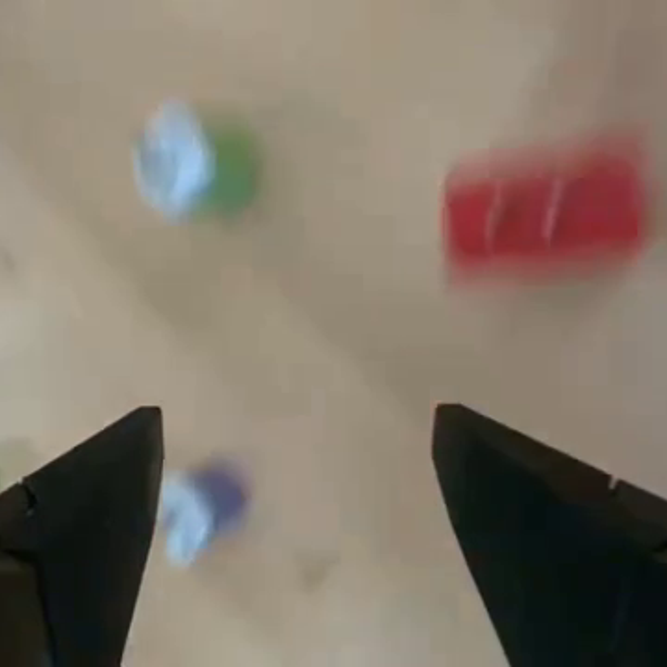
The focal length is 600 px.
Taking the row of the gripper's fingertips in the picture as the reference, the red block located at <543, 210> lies above it.
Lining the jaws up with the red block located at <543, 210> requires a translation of 6.2 centimeters right and 3.2 centimeters up.
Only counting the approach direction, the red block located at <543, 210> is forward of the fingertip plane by 5.2 centimeters.
